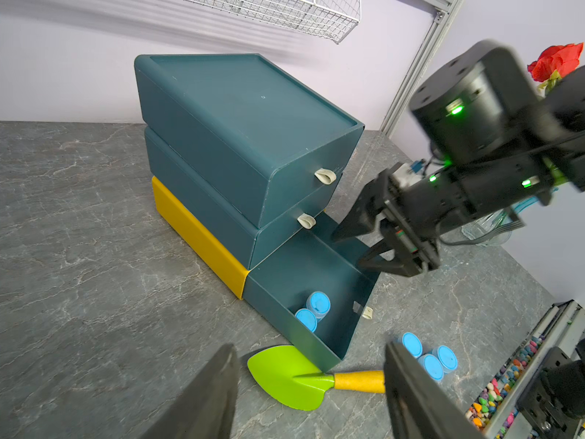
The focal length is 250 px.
spatial distance pixel column 181, row 22 to pixel column 157, row 191 (centimeters): 33.7
measured depth of pixel column 140, row 308 (centimeters): 32.4
pixel column 181, row 22 or pixel column 144, row 357 farther away: pixel column 181, row 22
